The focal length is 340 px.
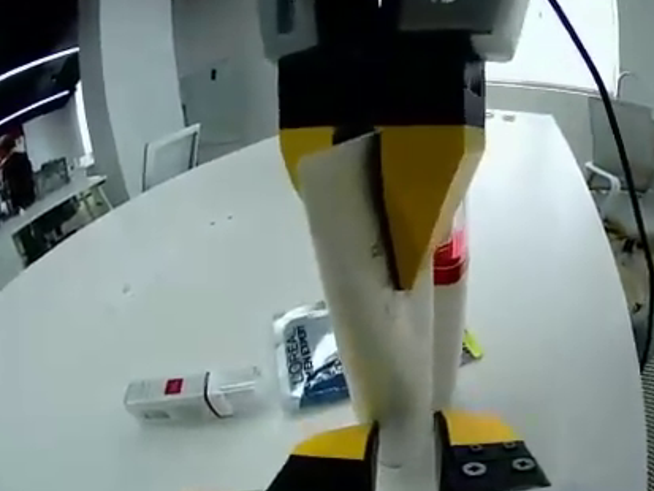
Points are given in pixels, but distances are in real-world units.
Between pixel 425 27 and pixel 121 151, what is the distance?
281.0 centimetres

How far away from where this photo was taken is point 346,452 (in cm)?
8.2

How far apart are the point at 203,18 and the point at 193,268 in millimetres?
3381

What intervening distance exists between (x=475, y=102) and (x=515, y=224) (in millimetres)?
408

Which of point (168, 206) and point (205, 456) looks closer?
point (205, 456)

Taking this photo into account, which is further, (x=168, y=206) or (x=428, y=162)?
(x=168, y=206)

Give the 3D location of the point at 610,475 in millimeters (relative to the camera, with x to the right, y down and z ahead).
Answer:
(163, 143, 109)

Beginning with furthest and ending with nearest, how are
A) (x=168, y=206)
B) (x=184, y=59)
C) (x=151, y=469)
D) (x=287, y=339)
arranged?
(x=184, y=59), (x=168, y=206), (x=287, y=339), (x=151, y=469)

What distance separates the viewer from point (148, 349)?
308mm

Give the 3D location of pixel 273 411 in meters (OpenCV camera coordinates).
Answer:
(-0.044, 0.120, 0.224)

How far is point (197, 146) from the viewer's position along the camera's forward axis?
1416mm

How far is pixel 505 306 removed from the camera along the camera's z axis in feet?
0.891

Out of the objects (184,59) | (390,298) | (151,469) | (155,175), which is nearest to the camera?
(390,298)

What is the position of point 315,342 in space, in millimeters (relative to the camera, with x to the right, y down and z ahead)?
(-11, 82, 276)

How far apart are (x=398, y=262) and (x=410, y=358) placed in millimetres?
38

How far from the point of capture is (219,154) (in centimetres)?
329.3

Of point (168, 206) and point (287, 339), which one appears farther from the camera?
point (168, 206)

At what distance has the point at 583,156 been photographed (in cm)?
174.7

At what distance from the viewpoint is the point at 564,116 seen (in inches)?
67.25

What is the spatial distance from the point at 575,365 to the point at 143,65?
306.7 centimetres

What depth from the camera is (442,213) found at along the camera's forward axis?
7.5 centimetres

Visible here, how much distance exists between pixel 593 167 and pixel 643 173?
0.480 meters

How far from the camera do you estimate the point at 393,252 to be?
92 mm
